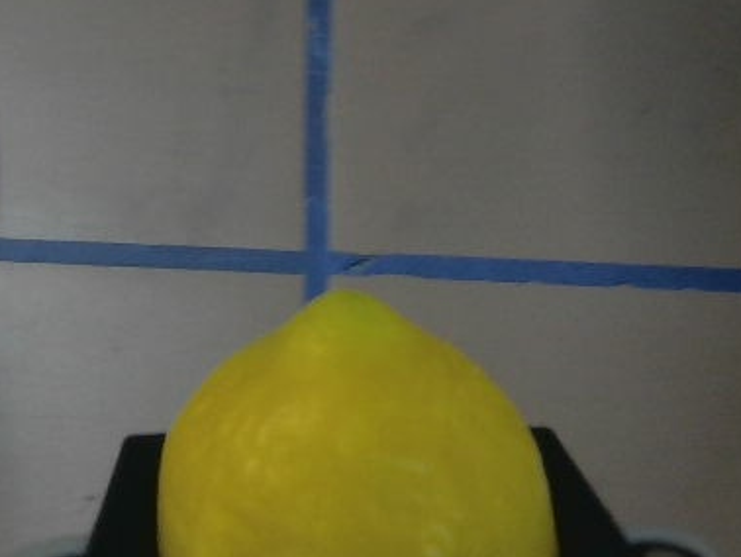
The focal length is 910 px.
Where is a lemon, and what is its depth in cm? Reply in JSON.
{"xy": [353, 473], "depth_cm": 11.8}
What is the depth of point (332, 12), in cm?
34.5
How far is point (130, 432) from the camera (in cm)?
38.4
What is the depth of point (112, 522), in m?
0.124
